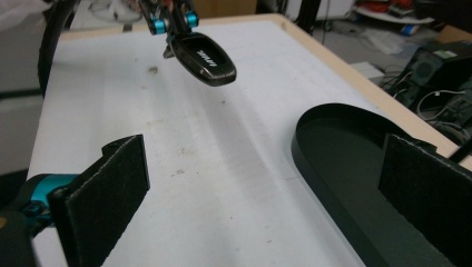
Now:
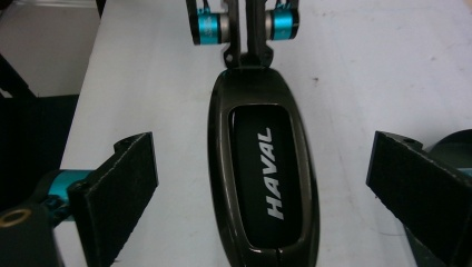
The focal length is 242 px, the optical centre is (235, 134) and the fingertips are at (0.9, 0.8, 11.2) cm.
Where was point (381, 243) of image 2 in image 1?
[287, 184]
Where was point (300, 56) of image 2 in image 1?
[209, 91]
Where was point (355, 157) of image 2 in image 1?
[260, 140]
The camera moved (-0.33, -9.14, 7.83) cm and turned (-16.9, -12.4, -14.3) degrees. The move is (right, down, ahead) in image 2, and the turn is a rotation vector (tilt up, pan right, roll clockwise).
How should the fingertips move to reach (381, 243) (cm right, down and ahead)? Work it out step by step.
Same point in image 1: (287, 184)
Lens distortion: small
Corrected for the turn = (287, 184) rotated by (16.9, 12.4, 14.3) degrees = (337, 132)
Parallax in y = 132 - 243 = -111 px
Pixels from centre = 132 - 134 = -2 px
Depth = (focal length * move down - pixels from centre * move ahead) / parallax = (242 * (-9.14) - (-2) * 7.83) / (-111) = (-2211.88 - (-15.66)) / (-111) = -2196.22 / (-111) = 19.8 cm
Right of the camera: about 12.1 cm
Down from the camera: about 9.0 cm
Offset = (right, down, depth) - fingertips = (12.1, 9.0, 19.8) - (0.9, 0.8, 11.2) = (11.2, 8.2, 8.6) cm
Between the fingers? no
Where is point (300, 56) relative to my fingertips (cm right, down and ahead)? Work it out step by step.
Same point in image 1: (209, 91)
Lens distortion: small
Corrected for the turn = (209, 91) rotated by (16.9, 12.4, 14.3) degrees = (284, 12)
Parallax in y = 12 - 56 = -44 px
Pixels from centre = 12 - 134 = -122 px
Depth = (focal length * move down - pixels from centre * move ahead) / parallax = (242 * (-9.14) - (-122) * 7.83) / (-44) = (-2211.88 - (-955.26)) / (-44) = -1256.62 / (-44) = 28.6 cm
Right of the camera = (x - centre x) * depth / focal length = (300 - 235) * 28.6 / 242 = 7.7 cm
Down from the camera = (y - centre y) * depth / focal length = (56 - 134) * 28.6 / 242 = -9.2 cm
Offset = (right, down, depth) - fingertips = (7.7, -9.2, 28.6) - (0.9, 0.8, 11.2) = (6.8, -10.0, 17.4) cm
Between the fingers? no
